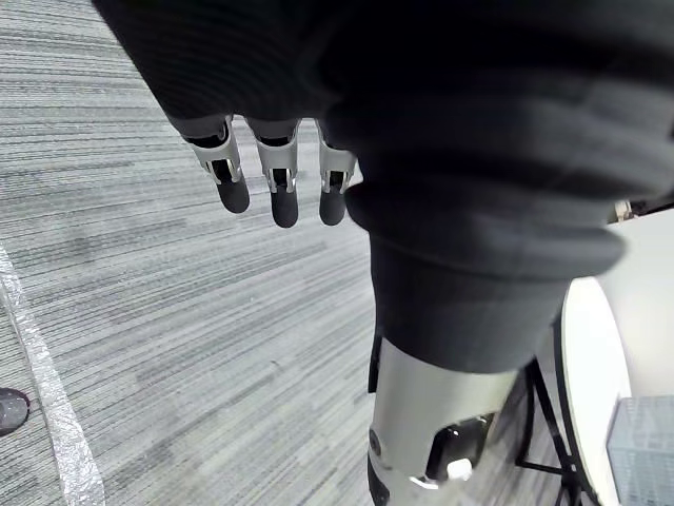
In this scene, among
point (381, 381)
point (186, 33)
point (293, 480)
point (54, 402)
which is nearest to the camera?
point (186, 33)

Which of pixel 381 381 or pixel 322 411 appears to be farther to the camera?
pixel 322 411

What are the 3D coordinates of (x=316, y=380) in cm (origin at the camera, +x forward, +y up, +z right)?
(73.6, -27.0, -6.5)

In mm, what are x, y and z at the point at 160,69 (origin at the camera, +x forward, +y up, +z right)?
(69, 42, -40)

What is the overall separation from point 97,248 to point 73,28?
436 mm

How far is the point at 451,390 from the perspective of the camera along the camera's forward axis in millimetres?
70

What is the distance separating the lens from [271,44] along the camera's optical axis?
0.057 metres

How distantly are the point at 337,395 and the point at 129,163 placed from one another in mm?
655

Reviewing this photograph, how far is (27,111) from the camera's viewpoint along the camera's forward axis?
52.9 centimetres

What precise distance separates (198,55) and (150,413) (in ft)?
2.034

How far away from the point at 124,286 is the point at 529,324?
63.4cm

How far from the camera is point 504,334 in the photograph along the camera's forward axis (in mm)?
63

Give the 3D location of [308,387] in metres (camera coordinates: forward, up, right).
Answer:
(0.718, -0.280, -0.083)

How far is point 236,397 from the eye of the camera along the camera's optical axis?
618mm

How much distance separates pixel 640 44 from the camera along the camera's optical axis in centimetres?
4.1

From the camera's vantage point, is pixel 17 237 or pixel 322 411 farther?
pixel 322 411

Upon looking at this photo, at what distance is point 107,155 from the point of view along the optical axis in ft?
1.920

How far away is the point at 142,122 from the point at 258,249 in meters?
0.332

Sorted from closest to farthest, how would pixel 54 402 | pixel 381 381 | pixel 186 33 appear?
pixel 186 33 < pixel 381 381 < pixel 54 402

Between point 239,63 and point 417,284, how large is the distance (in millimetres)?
55

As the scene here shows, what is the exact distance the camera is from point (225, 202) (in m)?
0.179

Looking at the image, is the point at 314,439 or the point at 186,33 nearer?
the point at 186,33

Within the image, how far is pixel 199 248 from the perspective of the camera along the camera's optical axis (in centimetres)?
63.5
